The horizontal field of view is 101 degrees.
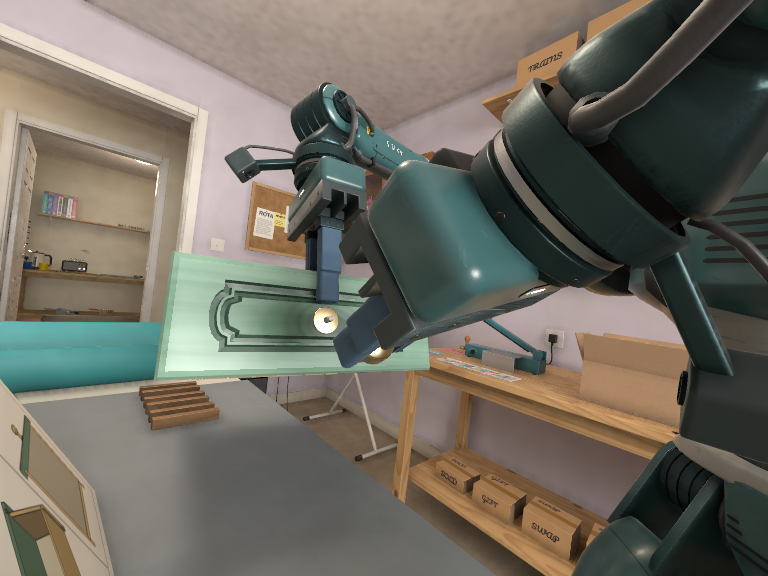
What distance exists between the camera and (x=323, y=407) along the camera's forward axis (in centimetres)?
261.5

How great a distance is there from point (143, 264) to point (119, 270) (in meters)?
0.32

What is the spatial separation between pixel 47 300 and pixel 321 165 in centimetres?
620.6

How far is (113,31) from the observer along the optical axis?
1.74 m

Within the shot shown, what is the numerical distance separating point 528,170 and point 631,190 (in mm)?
25

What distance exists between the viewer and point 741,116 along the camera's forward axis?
0.06m

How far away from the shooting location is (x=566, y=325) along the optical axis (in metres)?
1.50

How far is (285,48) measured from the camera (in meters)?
1.83

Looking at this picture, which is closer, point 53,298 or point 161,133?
point 161,133

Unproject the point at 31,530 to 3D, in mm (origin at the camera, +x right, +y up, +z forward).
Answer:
(-171, -118, 153)

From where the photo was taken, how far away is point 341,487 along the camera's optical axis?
0.34 meters

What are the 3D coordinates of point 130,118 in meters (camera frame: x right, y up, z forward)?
(-2.314, 1.547, 2.879)

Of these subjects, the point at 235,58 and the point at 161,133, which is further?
the point at 161,133

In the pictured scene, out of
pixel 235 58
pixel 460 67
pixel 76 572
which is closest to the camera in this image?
pixel 76 572

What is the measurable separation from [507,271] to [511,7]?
1.90m

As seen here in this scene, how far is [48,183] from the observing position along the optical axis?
14.194 feet

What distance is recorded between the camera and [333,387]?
2.81 meters

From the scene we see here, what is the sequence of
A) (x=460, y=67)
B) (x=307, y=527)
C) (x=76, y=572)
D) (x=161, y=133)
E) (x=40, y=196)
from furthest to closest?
(x=40, y=196), (x=161, y=133), (x=460, y=67), (x=307, y=527), (x=76, y=572)

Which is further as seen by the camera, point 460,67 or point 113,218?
point 113,218

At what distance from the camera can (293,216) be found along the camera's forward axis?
359 mm

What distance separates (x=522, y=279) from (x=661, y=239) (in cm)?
3.4

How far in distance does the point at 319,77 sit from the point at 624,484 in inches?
106.32

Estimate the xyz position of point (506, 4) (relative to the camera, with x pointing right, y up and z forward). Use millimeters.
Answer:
(544, 1259, 1401)
